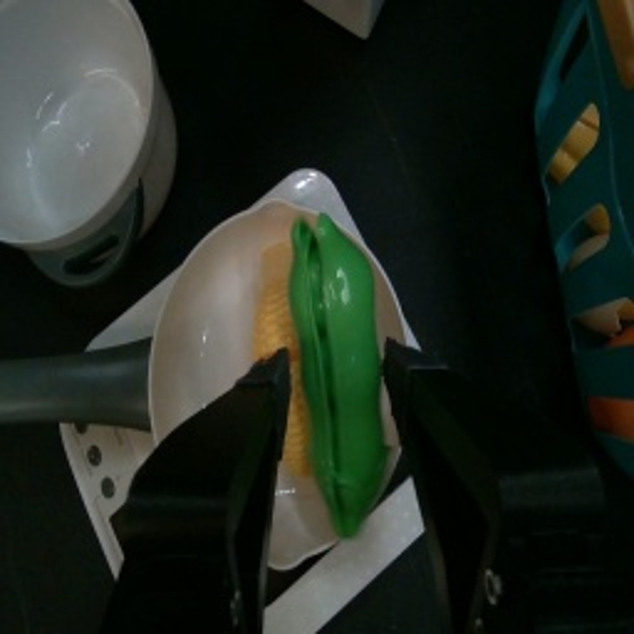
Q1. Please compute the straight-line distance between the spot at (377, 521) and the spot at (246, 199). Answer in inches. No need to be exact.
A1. 6

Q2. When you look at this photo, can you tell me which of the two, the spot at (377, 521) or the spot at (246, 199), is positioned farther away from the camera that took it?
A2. spot at (246, 199)

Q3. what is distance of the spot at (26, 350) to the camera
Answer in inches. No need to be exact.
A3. 9

